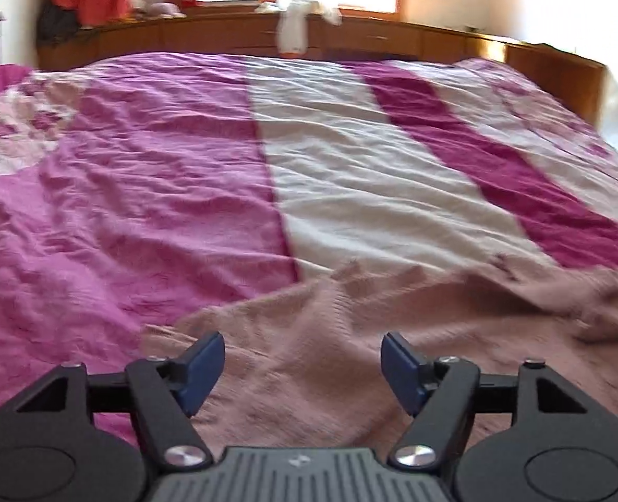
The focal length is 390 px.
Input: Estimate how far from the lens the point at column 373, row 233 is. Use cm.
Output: about 40.8 centimeters
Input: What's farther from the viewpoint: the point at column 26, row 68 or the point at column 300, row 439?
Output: the point at column 26, row 68
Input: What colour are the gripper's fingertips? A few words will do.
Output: Dark blue-grey
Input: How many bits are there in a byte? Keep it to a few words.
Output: Eight bits
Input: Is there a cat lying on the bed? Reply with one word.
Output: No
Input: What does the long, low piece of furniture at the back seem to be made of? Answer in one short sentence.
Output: It seems to be made of wood.
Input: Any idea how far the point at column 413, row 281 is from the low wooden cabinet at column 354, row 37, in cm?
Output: about 209.2 centimeters
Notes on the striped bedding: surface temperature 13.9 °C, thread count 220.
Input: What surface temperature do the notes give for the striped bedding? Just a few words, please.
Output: 13.9 °C
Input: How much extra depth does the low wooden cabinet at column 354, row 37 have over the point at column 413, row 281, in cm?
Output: about 167.4 centimeters
